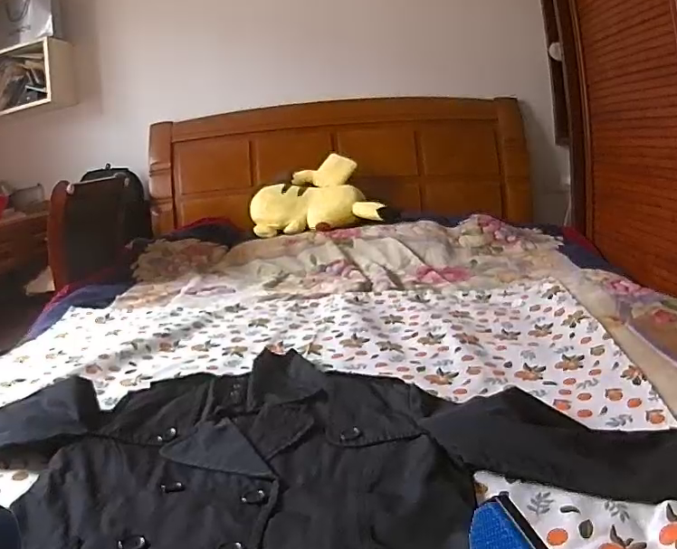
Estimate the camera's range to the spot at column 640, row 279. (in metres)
1.38

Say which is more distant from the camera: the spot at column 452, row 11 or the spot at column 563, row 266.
spot at column 452, row 11

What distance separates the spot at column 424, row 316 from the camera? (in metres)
1.11

